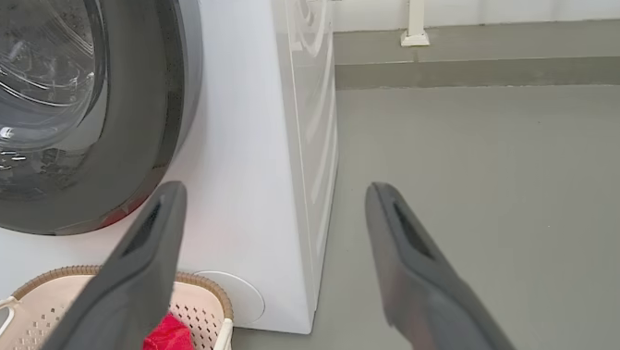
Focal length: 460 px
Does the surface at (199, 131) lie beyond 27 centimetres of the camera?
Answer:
Yes
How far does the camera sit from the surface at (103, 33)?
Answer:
36.6 centimetres
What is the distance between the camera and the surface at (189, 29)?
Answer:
36.1 centimetres
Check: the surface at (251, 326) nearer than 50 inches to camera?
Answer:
Yes
